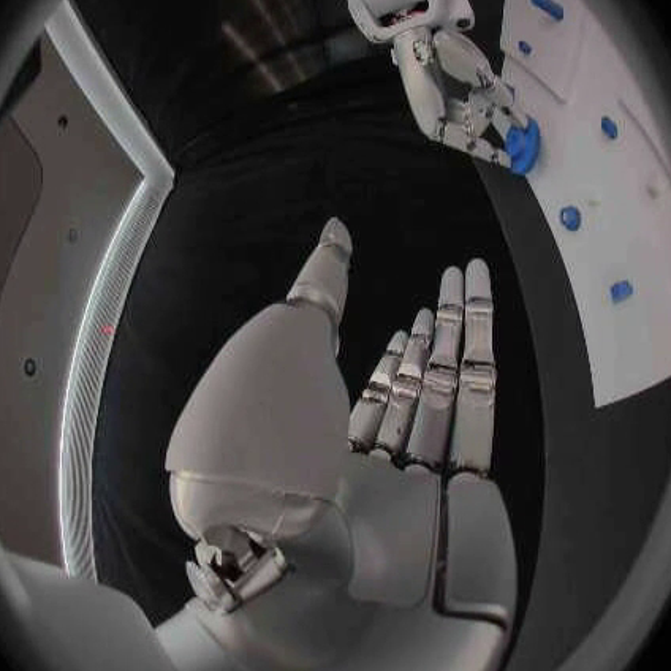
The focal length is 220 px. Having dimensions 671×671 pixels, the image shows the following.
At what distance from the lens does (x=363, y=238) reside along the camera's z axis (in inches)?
29.60

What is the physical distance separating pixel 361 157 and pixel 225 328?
2.848ft

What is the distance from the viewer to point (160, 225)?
102.7cm

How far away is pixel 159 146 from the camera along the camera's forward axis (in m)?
0.993

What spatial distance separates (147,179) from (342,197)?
139.3cm

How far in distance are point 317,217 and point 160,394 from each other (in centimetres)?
87.4

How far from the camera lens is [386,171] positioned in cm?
84.3

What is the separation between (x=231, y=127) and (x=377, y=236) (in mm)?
1179

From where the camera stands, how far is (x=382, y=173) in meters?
0.845

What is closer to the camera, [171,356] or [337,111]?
[171,356]

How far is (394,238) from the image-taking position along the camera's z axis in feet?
2.385

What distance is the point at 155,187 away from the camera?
1.040 meters

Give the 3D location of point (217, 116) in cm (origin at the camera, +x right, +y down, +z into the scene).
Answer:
(-74.3, -111.6, 96.6)

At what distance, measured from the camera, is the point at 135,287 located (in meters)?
0.899

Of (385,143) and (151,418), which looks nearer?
(151,418)

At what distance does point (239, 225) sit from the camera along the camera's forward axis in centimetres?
88.2

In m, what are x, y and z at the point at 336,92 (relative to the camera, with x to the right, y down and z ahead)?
(0.016, -1.112, 0.932)

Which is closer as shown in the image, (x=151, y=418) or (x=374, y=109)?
(x=151, y=418)

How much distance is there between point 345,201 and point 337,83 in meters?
0.710

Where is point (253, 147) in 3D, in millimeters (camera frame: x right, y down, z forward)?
(-499, -931, 1082)

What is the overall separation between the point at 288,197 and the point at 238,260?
0.326 meters
